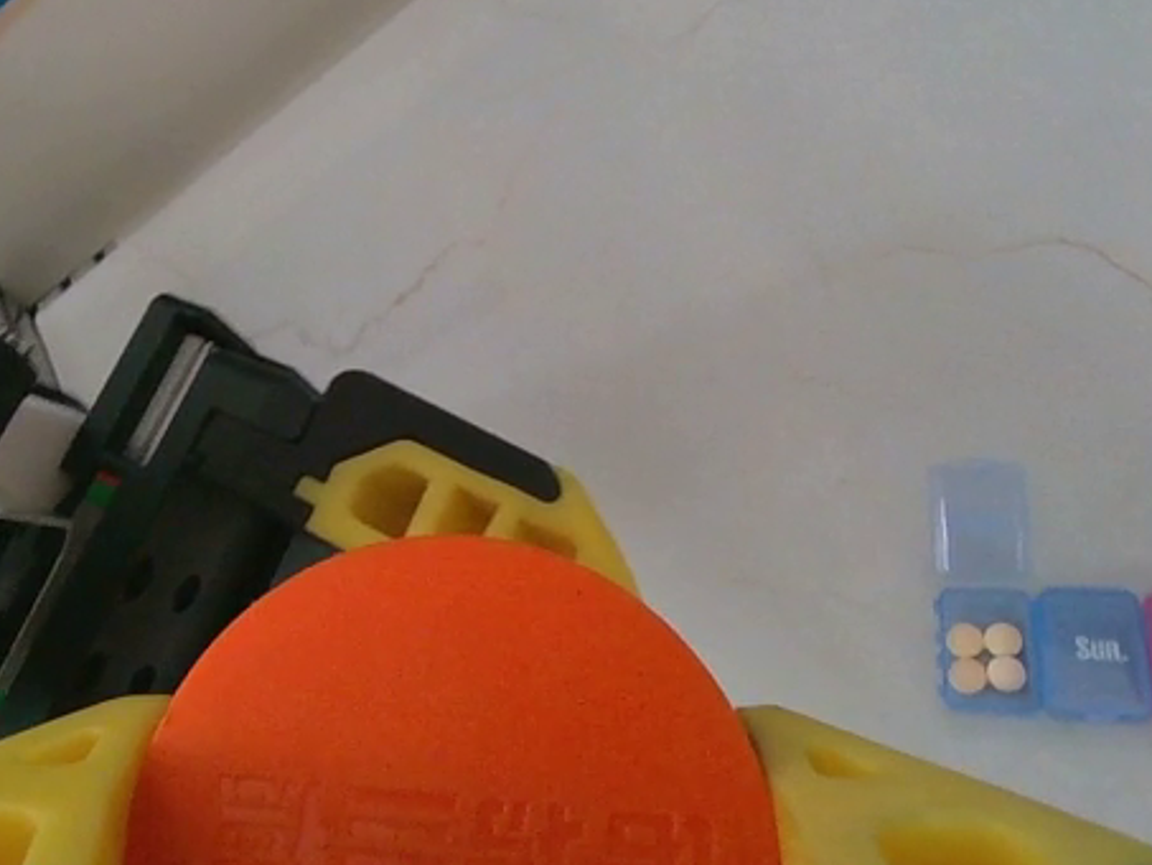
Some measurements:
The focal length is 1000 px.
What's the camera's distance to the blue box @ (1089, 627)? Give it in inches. Around 11.9 inches.
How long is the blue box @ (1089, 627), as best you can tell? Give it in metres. Around 0.040 metres.
